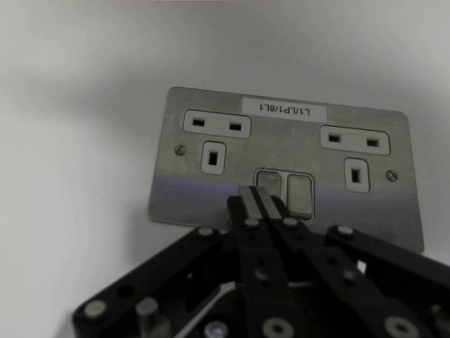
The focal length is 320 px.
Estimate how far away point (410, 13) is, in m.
0.226
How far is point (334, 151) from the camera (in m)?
0.186
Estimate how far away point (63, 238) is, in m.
0.170
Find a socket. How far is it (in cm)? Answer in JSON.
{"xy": [288, 150], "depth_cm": 18.6}
